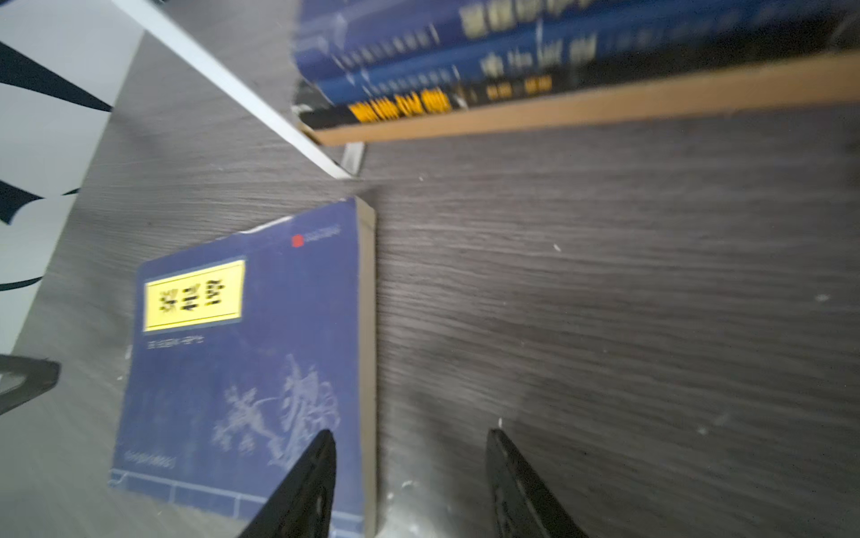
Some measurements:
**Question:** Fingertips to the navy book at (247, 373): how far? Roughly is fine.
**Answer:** 10 cm, roughly.

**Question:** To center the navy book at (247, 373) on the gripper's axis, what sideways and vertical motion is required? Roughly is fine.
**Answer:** Go 8 cm left and 2 cm down.

